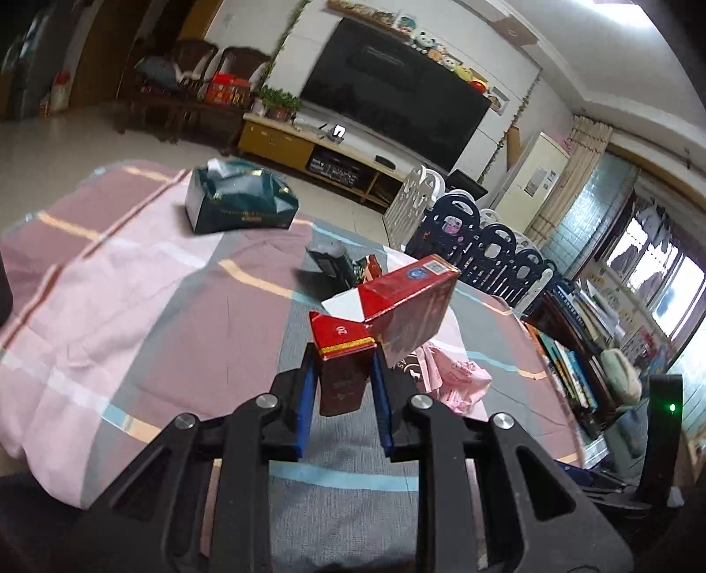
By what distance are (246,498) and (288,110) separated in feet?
8.151

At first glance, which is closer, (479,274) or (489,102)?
(479,274)

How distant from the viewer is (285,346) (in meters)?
0.260

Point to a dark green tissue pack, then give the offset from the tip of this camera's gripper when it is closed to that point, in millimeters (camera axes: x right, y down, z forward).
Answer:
(240, 203), offset (-136, -143, 206)

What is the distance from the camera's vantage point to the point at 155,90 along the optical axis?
150.0cm

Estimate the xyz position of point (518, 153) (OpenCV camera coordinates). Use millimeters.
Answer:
(1970, -1452, 2300)

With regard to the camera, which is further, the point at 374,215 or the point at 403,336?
the point at 374,215

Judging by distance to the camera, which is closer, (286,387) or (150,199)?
(286,387)

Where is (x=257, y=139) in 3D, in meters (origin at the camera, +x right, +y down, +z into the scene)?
(-0.689, -1.177, 1.910)

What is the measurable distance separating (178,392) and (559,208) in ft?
10.921

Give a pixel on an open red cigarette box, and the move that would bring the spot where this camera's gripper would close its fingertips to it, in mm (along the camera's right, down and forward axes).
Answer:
(388,308), offset (21, -24, -11)

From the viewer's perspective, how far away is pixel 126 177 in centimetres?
33.8

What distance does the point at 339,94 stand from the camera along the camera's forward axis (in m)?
2.030

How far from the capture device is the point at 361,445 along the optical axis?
0.207 metres

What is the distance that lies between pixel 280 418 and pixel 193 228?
337mm

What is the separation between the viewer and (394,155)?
7.988 ft

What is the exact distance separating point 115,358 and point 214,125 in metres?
2.672

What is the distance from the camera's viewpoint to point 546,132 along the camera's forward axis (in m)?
1.986

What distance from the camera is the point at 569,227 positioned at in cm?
218.0
